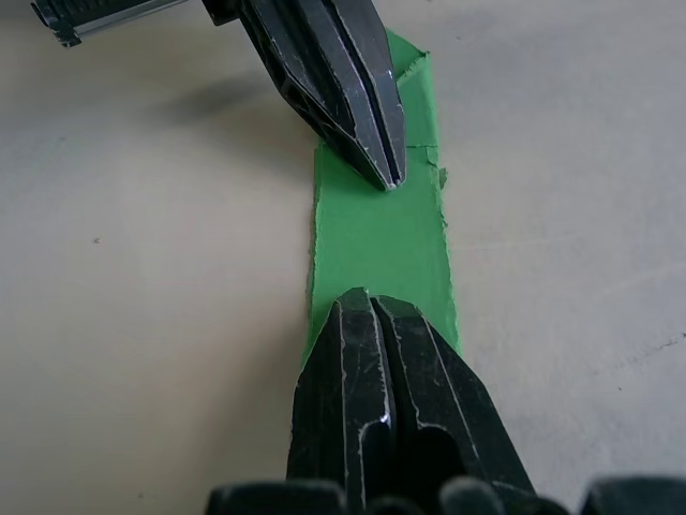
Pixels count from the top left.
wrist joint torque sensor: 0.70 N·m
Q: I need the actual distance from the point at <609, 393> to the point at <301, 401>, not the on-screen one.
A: approx. 78 mm
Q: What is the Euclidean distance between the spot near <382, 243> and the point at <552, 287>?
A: approx. 47 mm
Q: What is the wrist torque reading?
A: 0.70 N·m
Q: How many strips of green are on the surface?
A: One strip
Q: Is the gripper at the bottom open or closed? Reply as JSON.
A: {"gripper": "closed"}
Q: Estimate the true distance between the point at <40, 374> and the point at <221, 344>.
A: approx. 46 mm
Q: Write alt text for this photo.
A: Two black, worn robot grippers point toward each other over a green strip on a pale surface.
